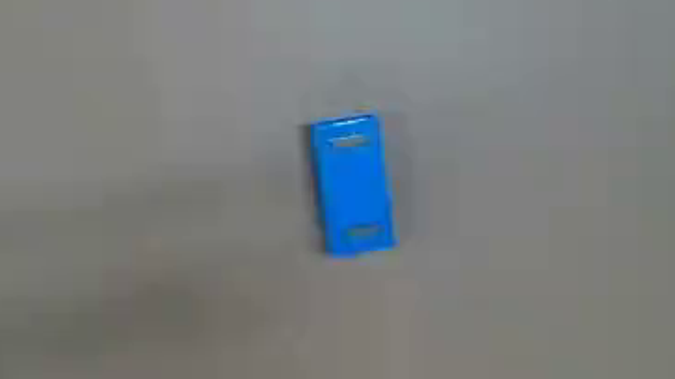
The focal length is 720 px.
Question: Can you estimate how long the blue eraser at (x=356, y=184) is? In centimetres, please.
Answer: 11.2

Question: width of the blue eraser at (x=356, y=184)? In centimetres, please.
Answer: 6.0

